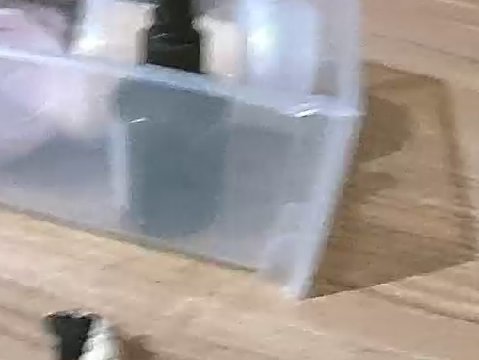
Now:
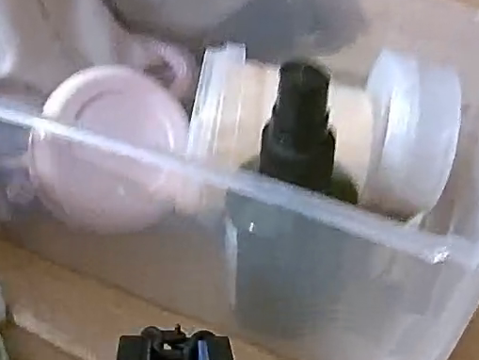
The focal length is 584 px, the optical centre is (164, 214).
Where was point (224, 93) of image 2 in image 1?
[103, 21]
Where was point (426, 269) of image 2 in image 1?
[298, 134]
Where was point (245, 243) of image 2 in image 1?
[132, 136]
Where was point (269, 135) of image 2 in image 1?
[146, 37]
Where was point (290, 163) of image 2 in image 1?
[167, 54]
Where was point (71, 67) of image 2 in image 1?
out of view
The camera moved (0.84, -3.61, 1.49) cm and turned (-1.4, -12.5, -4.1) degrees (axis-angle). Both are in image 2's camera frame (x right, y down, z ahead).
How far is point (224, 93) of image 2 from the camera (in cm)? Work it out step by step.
Match in image 1: (103, 21)
Lens distortion: too large to triangulate
Depth by eye ≈ 19.1 cm
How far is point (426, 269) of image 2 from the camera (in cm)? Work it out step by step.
Match in image 1: (298, 134)
Lens distortion: too large to triangulate
Depth by eye ≈ 12.9 cm
